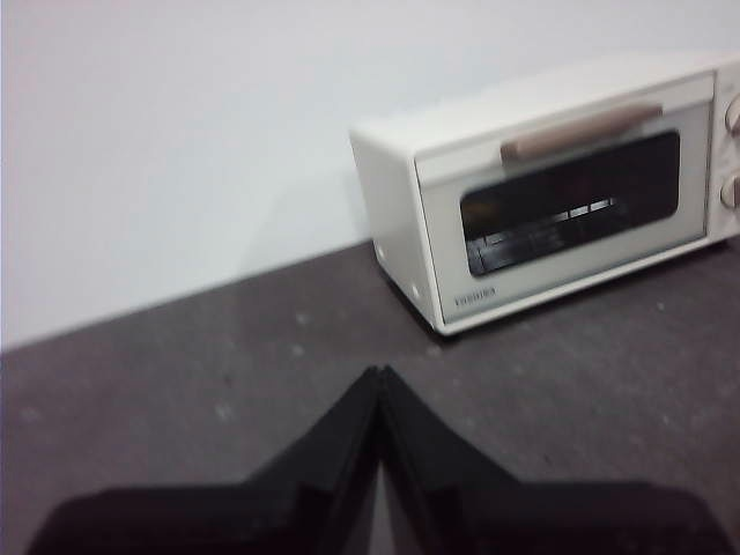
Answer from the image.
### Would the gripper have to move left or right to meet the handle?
right

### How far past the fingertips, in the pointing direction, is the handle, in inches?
13.2

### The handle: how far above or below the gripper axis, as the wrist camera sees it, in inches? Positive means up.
+1.5

